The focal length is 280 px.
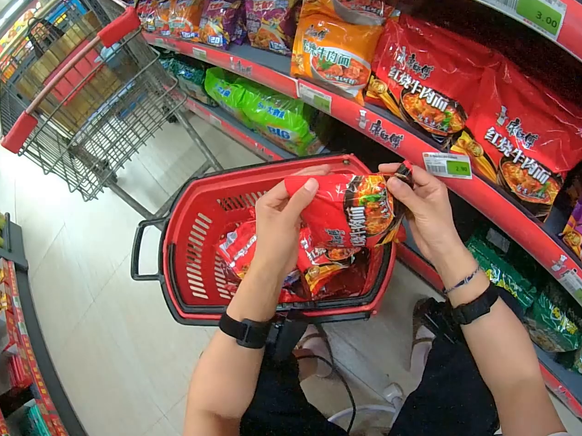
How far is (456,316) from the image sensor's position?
0.29m

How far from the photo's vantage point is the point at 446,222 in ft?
0.99

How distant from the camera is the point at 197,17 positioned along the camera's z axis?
612mm

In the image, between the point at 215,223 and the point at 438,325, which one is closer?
the point at 438,325

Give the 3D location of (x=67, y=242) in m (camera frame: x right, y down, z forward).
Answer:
(-1.112, 0.118, 1.079)

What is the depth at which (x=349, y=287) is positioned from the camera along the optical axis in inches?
24.57

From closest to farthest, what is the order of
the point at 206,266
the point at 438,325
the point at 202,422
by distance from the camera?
1. the point at 202,422
2. the point at 438,325
3. the point at 206,266

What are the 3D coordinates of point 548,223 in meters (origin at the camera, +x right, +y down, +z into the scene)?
(0.373, 0.006, 0.281)

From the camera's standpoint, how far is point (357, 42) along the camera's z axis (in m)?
0.37

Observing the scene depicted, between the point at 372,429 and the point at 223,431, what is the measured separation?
0.37 m

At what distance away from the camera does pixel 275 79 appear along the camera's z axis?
0.54 meters

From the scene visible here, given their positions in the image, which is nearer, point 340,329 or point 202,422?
point 202,422

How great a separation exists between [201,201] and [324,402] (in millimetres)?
647

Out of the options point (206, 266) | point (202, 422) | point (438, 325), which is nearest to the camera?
point (202, 422)

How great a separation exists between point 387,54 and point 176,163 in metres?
0.99

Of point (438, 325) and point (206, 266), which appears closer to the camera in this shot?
point (438, 325)

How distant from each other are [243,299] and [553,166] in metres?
0.43

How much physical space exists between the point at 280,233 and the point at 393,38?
33.2 cm

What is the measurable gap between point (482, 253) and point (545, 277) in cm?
15.6

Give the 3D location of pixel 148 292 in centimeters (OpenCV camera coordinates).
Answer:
(-51.3, 26.7, 90.5)

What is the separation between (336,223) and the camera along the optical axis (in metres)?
0.35

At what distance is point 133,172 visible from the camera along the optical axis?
3.595ft

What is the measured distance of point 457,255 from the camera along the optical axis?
0.29 m
